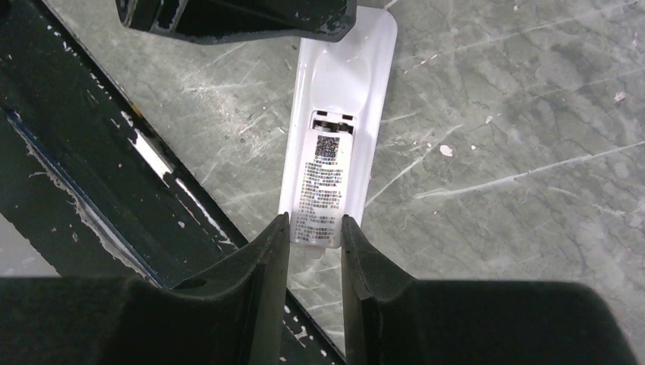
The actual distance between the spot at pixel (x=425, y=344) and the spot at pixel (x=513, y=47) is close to 8 inches.
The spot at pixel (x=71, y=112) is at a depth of 8 inches.
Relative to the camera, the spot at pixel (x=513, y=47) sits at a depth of 7 inches.
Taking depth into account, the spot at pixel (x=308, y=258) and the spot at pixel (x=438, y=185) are 4 inches apart.
